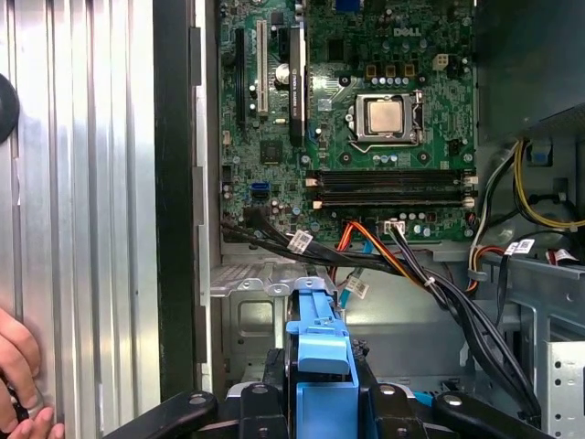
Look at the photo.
Q1. Tell me if the spot at pixel <330, 134> is farther away than the spot at pixel <547, 104>.
A1. yes

Q2. Q: distance between the spot at pixel <270, 395> and the spot at pixel <547, 104>? Reply in plain English.
A2. They're about 27.9 centimetres apart.

Q3. How far into the scene is the spot at pixel <61, 131>, counting from the camera? Reply in plain English.
A3. It's roughly 36.3 centimetres from the lens.

Q4. Of the spot at pixel <270, 395> and the spot at pixel <410, 369>, which one is farther from the camera? Reply in plain English.
A4. It's the spot at pixel <410, 369>.

Q5. Depth reading at the spot at pixel <292, 180>? Reply in plain English.
A5. 34.5 centimetres.

